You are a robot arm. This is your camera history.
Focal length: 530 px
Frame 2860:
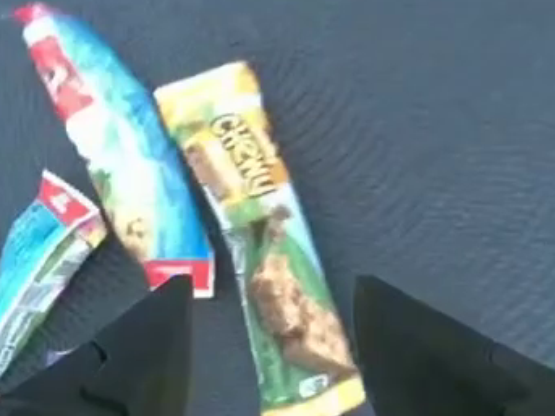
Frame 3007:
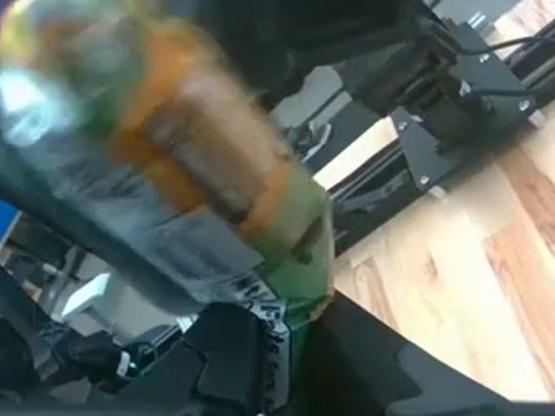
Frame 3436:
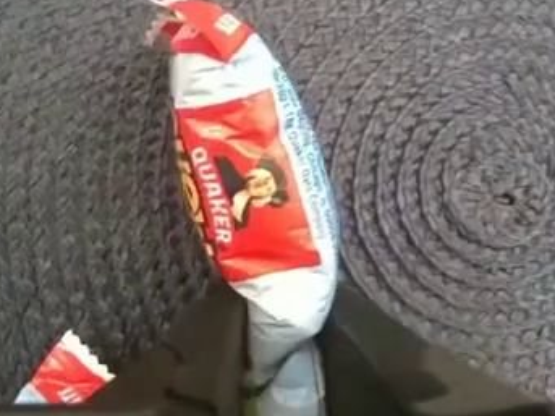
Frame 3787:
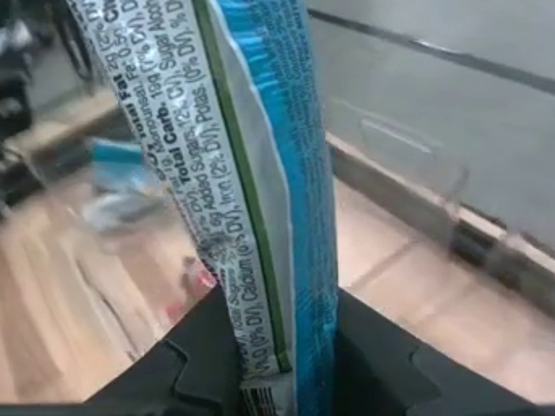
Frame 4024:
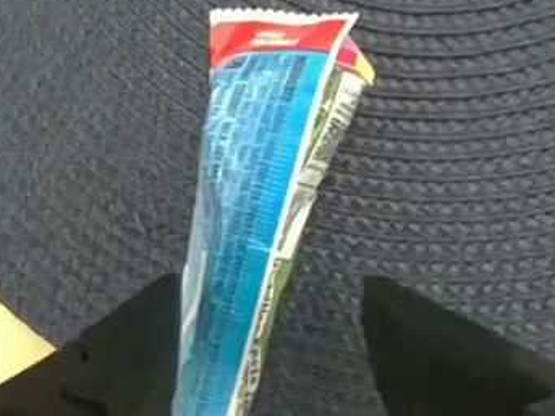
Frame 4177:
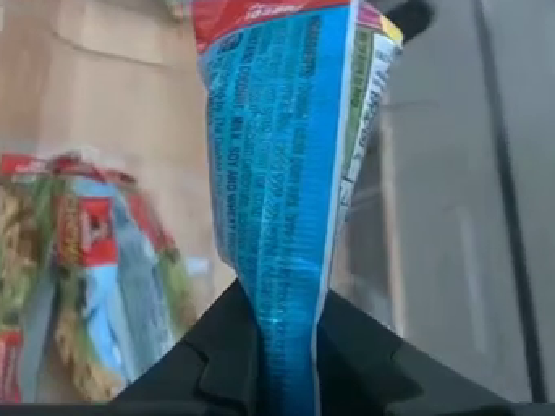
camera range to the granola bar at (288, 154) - 8.5 cm
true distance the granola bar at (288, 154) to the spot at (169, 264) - 18.2 cm
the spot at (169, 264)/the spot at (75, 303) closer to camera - The spot at (75, 303)
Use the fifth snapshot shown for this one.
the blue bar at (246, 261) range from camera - 10.8 cm
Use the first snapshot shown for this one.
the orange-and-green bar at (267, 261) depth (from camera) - 19.3 cm
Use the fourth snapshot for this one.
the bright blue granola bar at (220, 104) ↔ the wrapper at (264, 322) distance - 3.3 cm
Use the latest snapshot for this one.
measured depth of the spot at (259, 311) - 8.4 cm
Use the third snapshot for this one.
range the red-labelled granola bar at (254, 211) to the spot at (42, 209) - 4.9 cm
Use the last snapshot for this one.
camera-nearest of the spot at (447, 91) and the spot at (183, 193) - The spot at (183, 193)
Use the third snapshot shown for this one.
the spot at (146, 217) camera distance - 10.7 cm
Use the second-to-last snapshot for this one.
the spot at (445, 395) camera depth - 7.7 cm
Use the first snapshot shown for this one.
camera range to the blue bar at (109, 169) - 20.2 cm
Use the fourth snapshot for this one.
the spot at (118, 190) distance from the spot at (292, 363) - 51.4 cm
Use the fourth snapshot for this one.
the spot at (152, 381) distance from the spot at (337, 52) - 274.3 cm
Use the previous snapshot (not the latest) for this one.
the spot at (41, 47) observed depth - 14.1 cm
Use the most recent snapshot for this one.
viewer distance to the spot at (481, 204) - 187.0 cm
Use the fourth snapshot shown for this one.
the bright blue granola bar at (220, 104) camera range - 7.0 cm
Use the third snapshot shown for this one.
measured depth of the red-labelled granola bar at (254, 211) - 8.5 cm
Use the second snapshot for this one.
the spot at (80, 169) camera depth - 6.7 cm
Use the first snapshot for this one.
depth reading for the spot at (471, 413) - 6.6 cm
